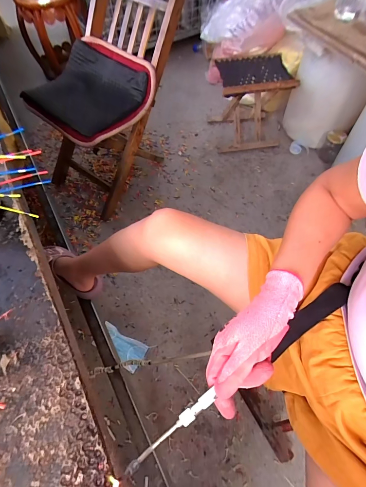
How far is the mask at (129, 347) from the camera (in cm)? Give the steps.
Endpoints: (105, 322), (149, 349)
Physical size ≈ 16.8 cm
Apparent size = √((149 - 105)² + (349 - 322)²) = 52 px
Focal length ≈ 270 px
Distance = focal length · physical size / apparent size = 270 · 16.8 / 52 = 87.2 cm
